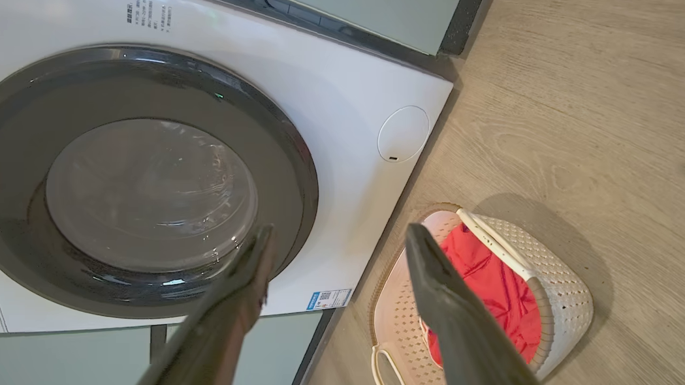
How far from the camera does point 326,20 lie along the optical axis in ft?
1.470

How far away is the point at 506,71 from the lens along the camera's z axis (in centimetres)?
51.6

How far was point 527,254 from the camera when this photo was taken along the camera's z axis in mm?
347

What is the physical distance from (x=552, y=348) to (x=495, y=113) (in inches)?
14.45

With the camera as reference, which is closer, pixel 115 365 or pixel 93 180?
pixel 93 180

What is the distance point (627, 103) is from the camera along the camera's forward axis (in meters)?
0.368

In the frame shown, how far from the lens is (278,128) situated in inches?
17.84

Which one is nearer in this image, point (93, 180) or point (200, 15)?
point (200, 15)

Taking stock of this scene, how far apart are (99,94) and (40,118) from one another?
73 mm

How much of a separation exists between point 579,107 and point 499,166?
13.7cm

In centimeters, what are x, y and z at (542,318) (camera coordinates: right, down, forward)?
(18.2, 11.5, 29.6)

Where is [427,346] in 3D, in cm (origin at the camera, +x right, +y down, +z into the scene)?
(13.7, 25.1, 53.4)

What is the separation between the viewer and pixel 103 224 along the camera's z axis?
491 mm

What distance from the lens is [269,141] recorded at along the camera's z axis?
46.4cm

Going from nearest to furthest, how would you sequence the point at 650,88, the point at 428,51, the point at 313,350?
the point at 650,88, the point at 428,51, the point at 313,350

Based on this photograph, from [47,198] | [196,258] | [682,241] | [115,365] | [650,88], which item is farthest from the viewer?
[115,365]

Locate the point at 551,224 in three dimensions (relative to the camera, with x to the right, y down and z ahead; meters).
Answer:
(0.285, 0.044, 0.441)

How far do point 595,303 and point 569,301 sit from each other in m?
0.101

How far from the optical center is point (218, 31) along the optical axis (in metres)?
0.392

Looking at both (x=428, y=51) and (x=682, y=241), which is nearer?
(x=682, y=241)

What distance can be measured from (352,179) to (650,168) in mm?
413

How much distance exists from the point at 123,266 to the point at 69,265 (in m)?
0.078

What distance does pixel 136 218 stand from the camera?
51.1cm
